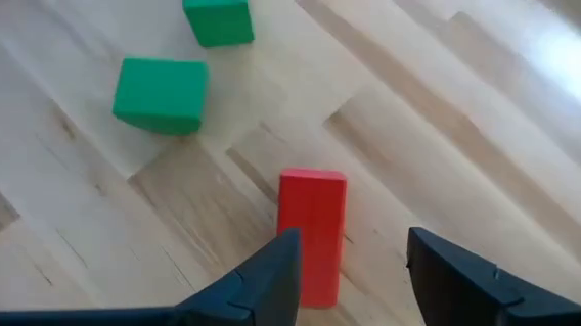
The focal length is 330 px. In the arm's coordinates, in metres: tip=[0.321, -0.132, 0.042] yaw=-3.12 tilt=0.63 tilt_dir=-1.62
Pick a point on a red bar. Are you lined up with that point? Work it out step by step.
Red bar: pixel (312, 233)
Spot straight below the gripper: (344, 252)
Error right in the image ≈ -0.016 m
Error up in the image ≈ 0.005 m
Image right, in the arm's axes = (cos(yaw), sin(yaw)) = (cos(-3.12), sin(-3.12)) = (-1.000, -0.022)
Image up, in the arm's axes = (-sin(yaw), cos(yaw)) = (0.022, -1.000)
Move = error right × image right + error up × image up = -0.016 × (-1.000, -0.022) + 0.005 × (0.022, -1.000) = (0.016, -0.005) m
Goal = tip + move = (0.321, -0.132) + (0.016, -0.005) = (0.337, -0.137) m
Distance to move = √(0.016² + (-0.005)²) = 0.017 m
Lined up (within 0.02 m)? 0.017 < 0.02, so yes
